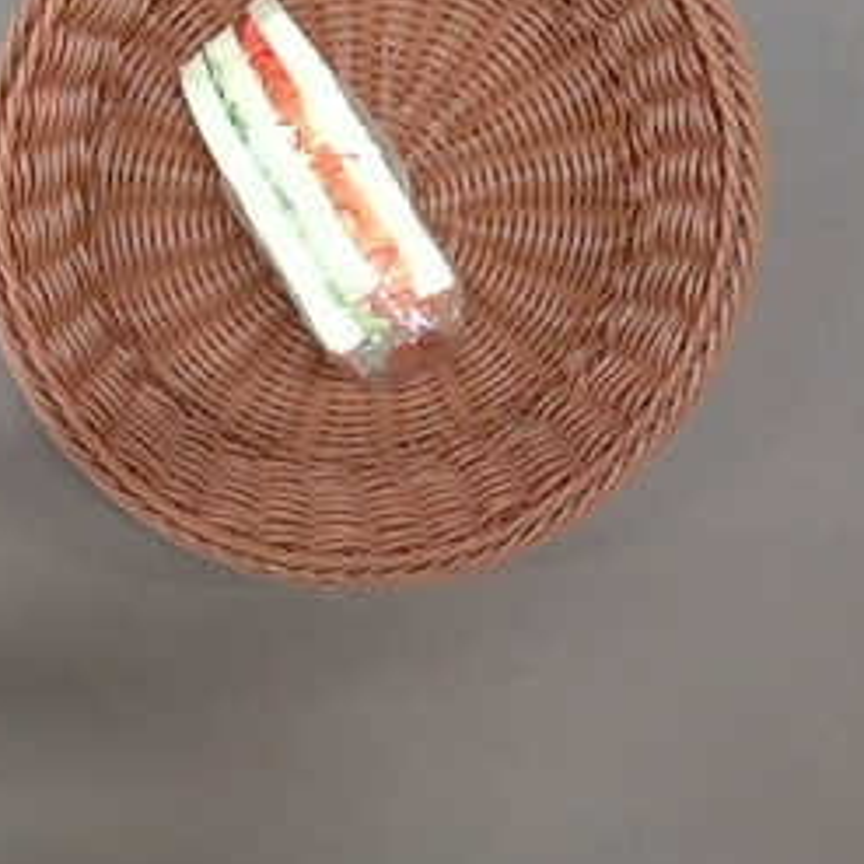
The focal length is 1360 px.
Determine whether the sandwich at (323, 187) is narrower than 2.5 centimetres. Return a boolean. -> false
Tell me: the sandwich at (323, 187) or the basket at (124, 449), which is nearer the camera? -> the sandwich
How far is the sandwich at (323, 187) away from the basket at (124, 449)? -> about 138 millimetres
